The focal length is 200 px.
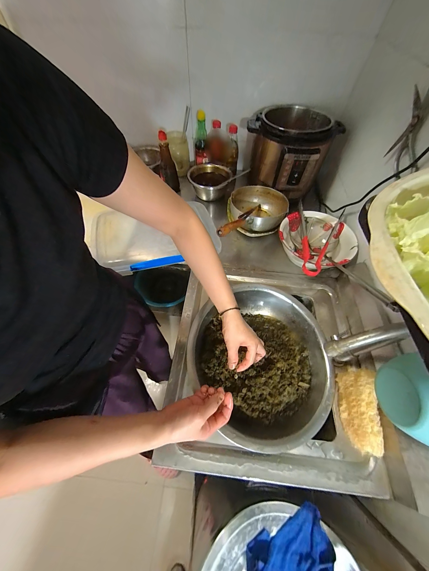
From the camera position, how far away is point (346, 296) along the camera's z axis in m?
0.553

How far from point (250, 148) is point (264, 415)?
95.9 centimetres

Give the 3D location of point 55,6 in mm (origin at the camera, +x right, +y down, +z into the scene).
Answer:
(-469, -823, 583)

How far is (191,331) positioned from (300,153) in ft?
2.057

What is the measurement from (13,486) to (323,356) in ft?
1.874

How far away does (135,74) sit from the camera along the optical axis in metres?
0.695

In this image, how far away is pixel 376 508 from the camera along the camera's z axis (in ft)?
1.440

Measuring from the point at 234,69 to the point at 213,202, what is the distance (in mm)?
820

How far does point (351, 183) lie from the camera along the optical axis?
741 millimetres

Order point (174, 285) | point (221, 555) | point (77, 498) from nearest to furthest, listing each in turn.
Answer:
point (221, 555) < point (174, 285) < point (77, 498)

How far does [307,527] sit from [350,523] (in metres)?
0.253

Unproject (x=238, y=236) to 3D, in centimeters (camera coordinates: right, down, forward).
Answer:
(8.4, -17.7, 70.7)

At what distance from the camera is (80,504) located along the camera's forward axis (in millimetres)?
1729

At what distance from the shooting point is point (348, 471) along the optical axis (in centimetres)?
38.3

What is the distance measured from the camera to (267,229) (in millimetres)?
675

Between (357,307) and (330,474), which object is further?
(357,307)

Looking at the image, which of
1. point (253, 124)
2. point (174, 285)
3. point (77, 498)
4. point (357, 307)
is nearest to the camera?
point (357, 307)

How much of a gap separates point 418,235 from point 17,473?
1.623 feet

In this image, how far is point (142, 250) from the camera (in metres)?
0.601

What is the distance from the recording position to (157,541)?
89.9 cm

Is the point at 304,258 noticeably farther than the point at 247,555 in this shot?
Yes

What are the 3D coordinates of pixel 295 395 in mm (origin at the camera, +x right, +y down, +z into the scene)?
(193, 263, 472)
